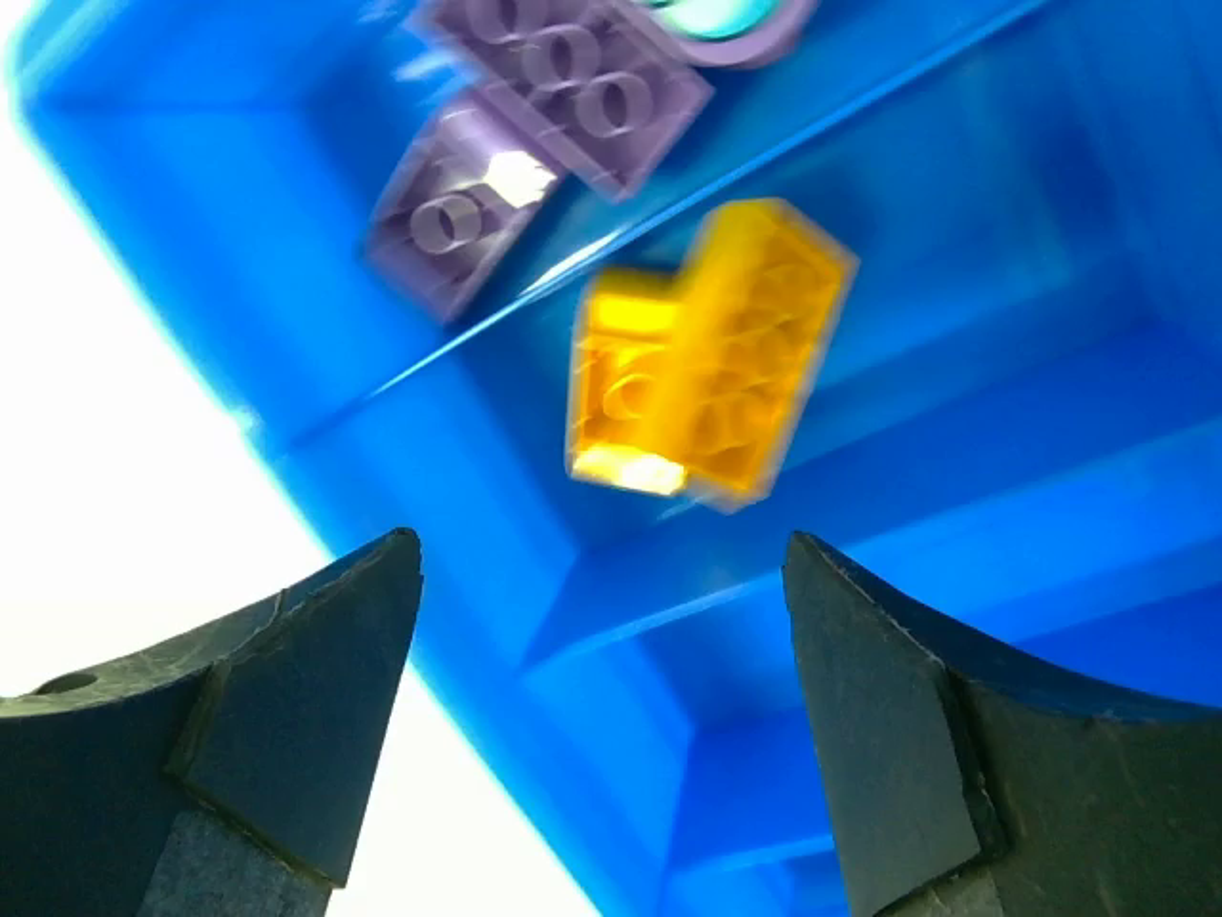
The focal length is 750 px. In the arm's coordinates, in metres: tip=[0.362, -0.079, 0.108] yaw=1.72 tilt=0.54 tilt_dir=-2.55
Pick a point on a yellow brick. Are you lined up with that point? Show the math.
Yellow brick: at (711, 356)
Where the gripper would land: (653, 459)
Error right in the image ≈ 0.014 m
Error up in the image ≈ 0.028 m
Image right, in the arm's axes = (cos(yaw), sin(yaw)) = (cos(1.72), sin(1.72)) = (-0.149, 0.989)
Image up, in the arm's axes = (-sin(yaw), cos(yaw)) = (-0.989, -0.149)
Move = error right * image right + error up * image up = 0.014 * (-0.149, 0.989) + 0.028 * (-0.989, -0.149) = (-0.030, 0.010) m
New position = tip + move = (0.362, -0.079) + (-0.030, 0.010) = (0.332, -0.069) m
Length of the move = sqrt((-0.030)^2 + 0.010^2) = 0.032 m
Lined up (within 0.02 m)? 0.032 >= 0.02, so no
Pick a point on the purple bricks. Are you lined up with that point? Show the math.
Purple bricks: at (545, 117)
Where the gripper would land: (653, 459)
Error right in the image ≈ -0.030 m
Error up in the image ≈ 0.080 m
Image right, in the arm's axes = (cos(yaw), sin(yaw)) = (cos(1.72), sin(1.72)) = (-0.149, 0.989)
Image up, in the arm's axes = (-sin(yaw), cos(yaw)) = (-0.989, -0.149)
Move = error right * image right + error up * image up = -0.030 * (-0.149, 0.989) + 0.080 * (-0.989, -0.149) = (-0.075, -0.042) m
New position = tip + move = (0.362, -0.079) + (-0.075, -0.042) = (0.287, -0.121) m
Length of the move = sqrt((-0.075)^2 + (-0.042)^2) = 0.086 m
Lined up (within 0.02 m)? 0.086 >= 0.02, so no
